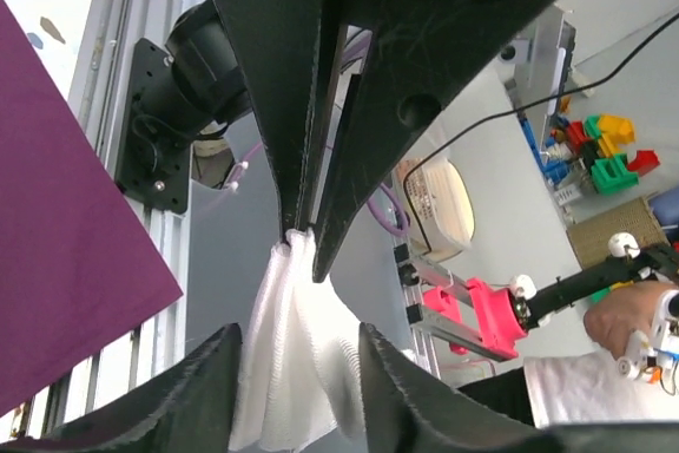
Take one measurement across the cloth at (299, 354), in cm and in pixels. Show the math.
Real span ~ 6.9 cm
Opposite edges: (296, 452), (304, 234)
Apparent span = sqrt((304 - 296)**2 + (452 - 234)**2) = 218 px
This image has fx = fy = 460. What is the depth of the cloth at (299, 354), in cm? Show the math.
Distance = focal length * real span / apparent span = 460 * 6.9 / 218 = 14.6 cm
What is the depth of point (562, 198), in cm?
244.9
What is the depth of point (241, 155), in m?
0.552
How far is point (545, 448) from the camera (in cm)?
3.8
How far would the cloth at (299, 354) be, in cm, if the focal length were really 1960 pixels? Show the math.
Distance = focal length * real span / apparent span = 1960 * 6.9 / 218 = 62.0 cm
